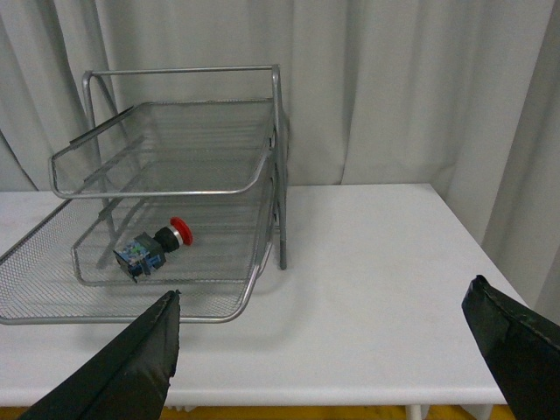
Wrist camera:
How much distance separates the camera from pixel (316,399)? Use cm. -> Roughly 34.8 cm.
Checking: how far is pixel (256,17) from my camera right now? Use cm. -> Roughly 55.8 cm.
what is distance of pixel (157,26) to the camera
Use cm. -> Roughly 56.7 cm.
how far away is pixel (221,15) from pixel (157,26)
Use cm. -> Roughly 10.8 cm.
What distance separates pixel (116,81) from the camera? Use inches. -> Roughly 24.0 in.
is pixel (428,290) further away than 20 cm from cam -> Yes.
